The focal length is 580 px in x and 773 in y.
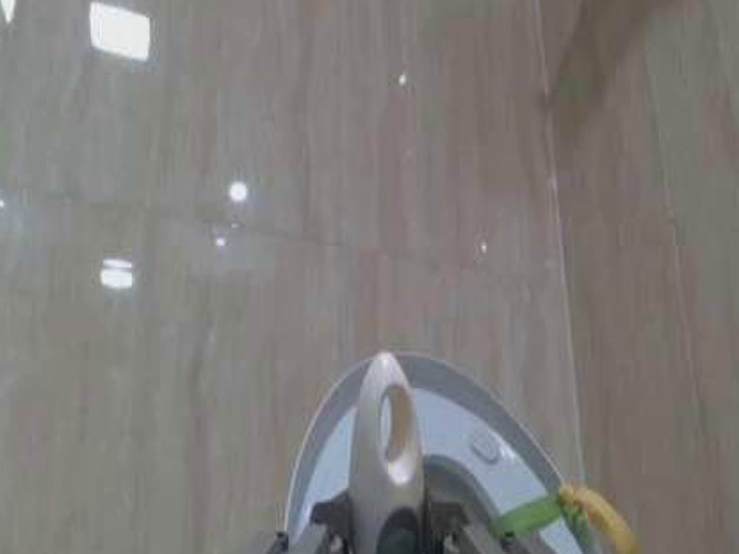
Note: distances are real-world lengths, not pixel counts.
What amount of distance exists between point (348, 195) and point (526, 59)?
1.720 ft

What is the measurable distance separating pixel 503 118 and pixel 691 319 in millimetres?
483

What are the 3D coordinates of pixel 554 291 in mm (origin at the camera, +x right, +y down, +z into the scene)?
(368, 22, 1161)

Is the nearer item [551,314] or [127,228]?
[127,228]

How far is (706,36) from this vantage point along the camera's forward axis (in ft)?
3.096

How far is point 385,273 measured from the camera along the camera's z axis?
101.5cm

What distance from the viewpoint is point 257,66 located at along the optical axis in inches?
39.80

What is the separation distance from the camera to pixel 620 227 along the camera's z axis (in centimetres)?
107.0

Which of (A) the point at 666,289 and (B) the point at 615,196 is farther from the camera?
(B) the point at 615,196

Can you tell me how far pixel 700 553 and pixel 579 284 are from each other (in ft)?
1.419

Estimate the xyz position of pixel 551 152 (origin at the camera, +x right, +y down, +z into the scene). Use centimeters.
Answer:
(38.3, -19.7, 124.8)

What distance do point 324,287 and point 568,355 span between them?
1.681 feet

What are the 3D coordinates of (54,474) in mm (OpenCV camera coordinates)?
(-420, 196, 741)

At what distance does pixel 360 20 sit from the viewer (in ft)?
3.695

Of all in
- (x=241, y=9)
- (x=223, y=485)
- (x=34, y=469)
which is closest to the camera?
(x=34, y=469)

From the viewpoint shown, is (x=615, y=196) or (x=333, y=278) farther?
(x=615, y=196)

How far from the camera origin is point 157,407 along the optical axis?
2.664 ft

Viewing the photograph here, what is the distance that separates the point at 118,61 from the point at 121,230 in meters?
0.212

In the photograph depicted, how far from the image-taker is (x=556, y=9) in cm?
129.6

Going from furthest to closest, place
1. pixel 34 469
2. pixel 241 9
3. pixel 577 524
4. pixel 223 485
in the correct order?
pixel 241 9
pixel 223 485
pixel 34 469
pixel 577 524

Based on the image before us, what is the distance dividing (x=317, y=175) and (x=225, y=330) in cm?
26.5

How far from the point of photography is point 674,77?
0.992 meters

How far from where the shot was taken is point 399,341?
3.286ft
